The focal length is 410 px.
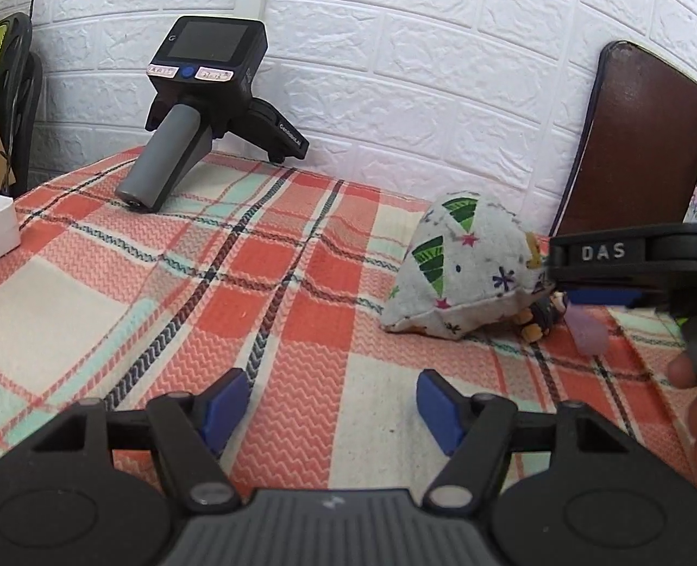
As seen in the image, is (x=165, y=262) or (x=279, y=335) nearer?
(x=279, y=335)

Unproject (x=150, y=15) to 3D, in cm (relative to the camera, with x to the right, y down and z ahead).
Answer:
(-22.6, -31.2, 35.3)

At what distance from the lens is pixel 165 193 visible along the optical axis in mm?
272

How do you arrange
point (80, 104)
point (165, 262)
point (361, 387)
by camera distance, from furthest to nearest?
point (80, 104)
point (165, 262)
point (361, 387)

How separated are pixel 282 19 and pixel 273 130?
0.460ft

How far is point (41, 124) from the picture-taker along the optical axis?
0.42m

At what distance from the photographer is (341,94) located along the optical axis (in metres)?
0.39

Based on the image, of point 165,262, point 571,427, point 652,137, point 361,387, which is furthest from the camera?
point 652,137

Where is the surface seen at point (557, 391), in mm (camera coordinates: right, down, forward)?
(109, 56, 186)

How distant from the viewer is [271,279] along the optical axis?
21.8 cm

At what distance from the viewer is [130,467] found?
107 millimetres

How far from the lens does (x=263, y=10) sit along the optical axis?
0.35 meters

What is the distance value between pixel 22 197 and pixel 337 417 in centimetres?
29.5

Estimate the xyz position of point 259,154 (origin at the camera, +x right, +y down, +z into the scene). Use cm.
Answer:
(-9.5, -13.8, 41.4)

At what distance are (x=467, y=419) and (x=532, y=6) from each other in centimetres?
41.9

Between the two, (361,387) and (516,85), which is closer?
(361,387)

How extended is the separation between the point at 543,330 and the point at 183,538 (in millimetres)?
218

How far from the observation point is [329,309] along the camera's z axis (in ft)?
0.67

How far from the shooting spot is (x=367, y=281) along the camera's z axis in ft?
0.77

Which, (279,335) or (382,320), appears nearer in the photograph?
(279,335)

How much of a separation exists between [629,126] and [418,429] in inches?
16.14

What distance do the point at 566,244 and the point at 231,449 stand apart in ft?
0.52

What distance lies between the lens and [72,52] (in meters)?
0.37
